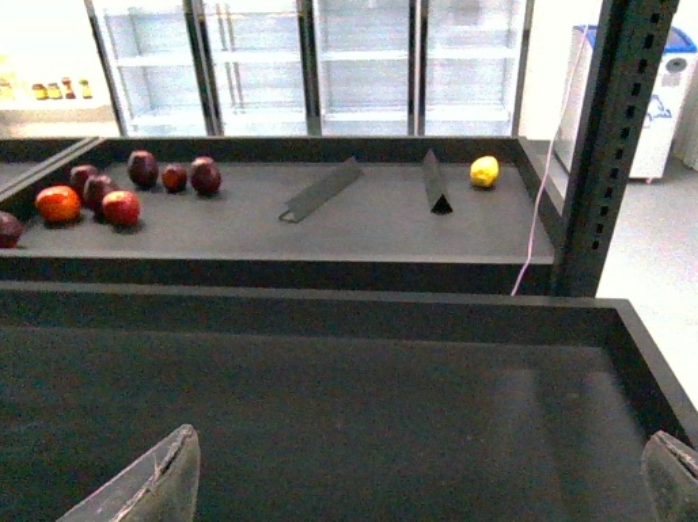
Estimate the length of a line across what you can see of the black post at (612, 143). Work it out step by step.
Real size ≈ 7.4 cm
Edges: (577, 134), (634, 150)
Apparent size = √((634 − 577)² + (150 − 134)²) = 59 px
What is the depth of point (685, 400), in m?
0.61
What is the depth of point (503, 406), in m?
0.69
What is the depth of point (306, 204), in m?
1.23
